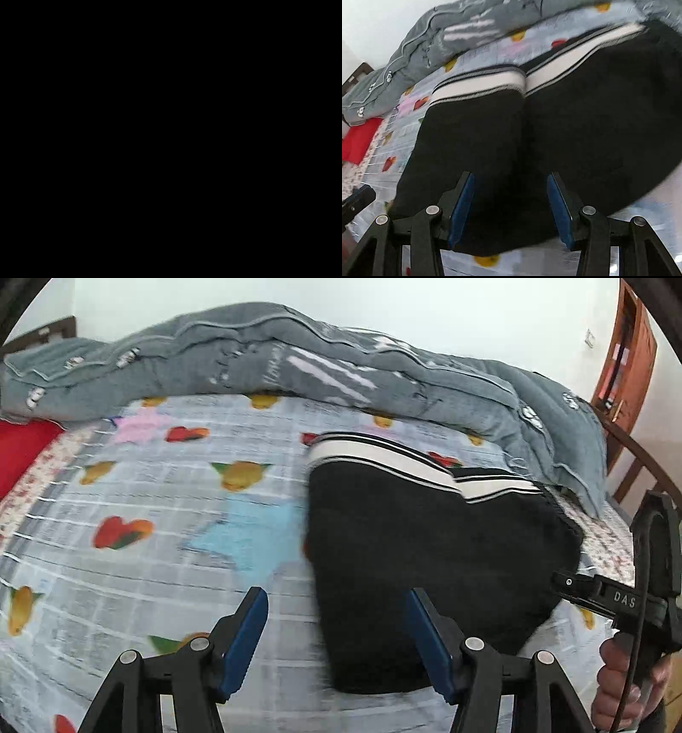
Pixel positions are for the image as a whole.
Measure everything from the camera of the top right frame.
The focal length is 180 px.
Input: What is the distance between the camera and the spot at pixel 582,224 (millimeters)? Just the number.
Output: 67
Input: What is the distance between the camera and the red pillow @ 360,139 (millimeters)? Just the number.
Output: 664
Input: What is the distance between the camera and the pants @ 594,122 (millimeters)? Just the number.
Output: 169
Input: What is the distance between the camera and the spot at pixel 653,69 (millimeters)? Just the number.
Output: 136
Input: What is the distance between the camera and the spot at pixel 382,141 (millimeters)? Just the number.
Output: 536
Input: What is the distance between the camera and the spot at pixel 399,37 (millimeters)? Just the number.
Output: 750
